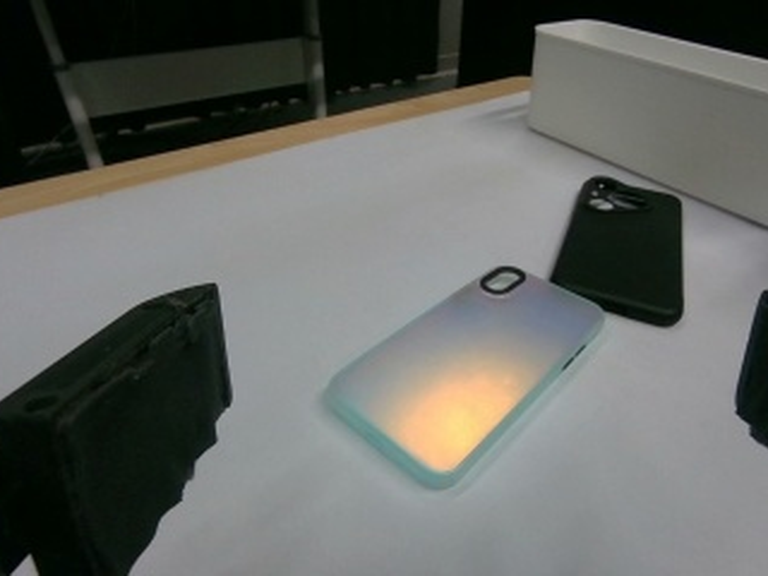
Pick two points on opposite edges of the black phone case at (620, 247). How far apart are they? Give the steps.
Actual size ≈ 7.4 cm
Edges: (568, 233), (681, 265)
Apparent size = √((681 - 568)² + (265 - 233)²) = 117 px
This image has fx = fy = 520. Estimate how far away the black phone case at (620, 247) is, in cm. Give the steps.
Distance = focal length · actual size / apparent size = 520 · 7.4 / 117 = 32.9 cm
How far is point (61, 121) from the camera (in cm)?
155.5
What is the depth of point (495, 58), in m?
1.413
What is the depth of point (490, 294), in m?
0.302
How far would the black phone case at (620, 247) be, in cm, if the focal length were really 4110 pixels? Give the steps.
Distance = focal length · actual size / apparent size = 4110 · 7.4 / 117 = 259.9 cm
